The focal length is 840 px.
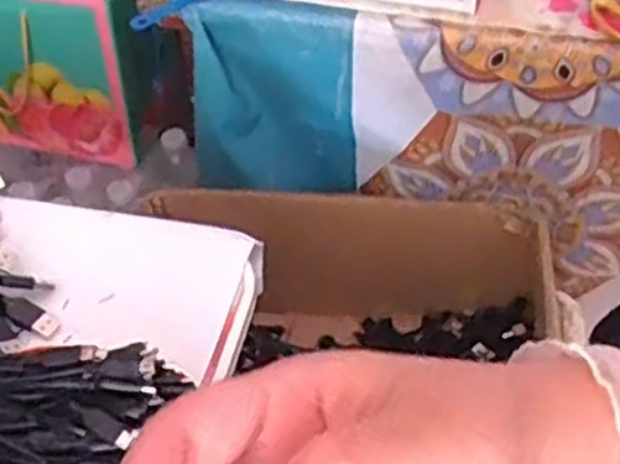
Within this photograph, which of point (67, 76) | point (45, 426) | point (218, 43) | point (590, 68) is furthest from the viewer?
point (67, 76)

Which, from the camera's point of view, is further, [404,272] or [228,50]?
[404,272]

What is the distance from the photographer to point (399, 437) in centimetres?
22.2

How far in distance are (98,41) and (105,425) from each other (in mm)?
620

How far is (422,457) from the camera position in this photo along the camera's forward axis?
0.224 metres

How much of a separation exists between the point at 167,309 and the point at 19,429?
14.6cm

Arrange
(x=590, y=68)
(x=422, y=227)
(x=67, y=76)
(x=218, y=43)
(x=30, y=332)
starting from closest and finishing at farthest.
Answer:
1. (x=30, y=332)
2. (x=590, y=68)
3. (x=218, y=43)
4. (x=422, y=227)
5. (x=67, y=76)

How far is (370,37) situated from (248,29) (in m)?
0.113

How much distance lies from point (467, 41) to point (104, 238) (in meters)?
0.345

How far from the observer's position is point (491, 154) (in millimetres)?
792

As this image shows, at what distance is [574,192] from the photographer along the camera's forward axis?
807 mm

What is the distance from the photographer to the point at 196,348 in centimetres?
51.0

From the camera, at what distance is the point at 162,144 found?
3.582ft

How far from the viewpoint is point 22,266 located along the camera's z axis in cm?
54.8

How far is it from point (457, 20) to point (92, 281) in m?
0.391

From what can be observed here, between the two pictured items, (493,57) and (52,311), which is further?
(493,57)

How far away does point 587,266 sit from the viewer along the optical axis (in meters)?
0.874

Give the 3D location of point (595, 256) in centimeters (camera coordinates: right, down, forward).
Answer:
(29.4, 2.5, 86.1)

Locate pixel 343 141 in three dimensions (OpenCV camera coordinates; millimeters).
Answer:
(33, -90, 833)

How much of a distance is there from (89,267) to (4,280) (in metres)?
0.051

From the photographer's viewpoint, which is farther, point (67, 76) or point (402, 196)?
point (67, 76)

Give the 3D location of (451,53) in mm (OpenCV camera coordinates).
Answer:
(123, -155, 722)

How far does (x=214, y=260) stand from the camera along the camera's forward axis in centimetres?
55.8
